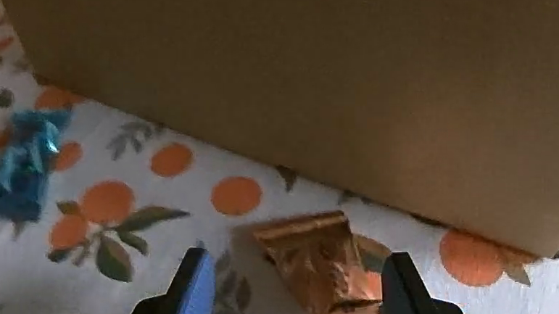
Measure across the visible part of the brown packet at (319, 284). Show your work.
Real size ≈ 2.6 cm
Endpoints: (294, 296), (363, 266)
Apparent size = √((363 - 294)² + (296 - 266)²) = 75 px
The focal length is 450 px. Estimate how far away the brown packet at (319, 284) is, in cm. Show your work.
Distance = focal length · real size / apparent size = 450 · 2.6 / 75 = 15.6 cm
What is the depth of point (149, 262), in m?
0.163
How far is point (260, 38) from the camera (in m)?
0.137
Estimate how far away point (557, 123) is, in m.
0.107
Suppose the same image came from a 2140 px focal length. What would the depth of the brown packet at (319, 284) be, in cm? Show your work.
Distance = focal length · real size / apparent size = 2140 · 2.6 / 75 = 74.2 cm
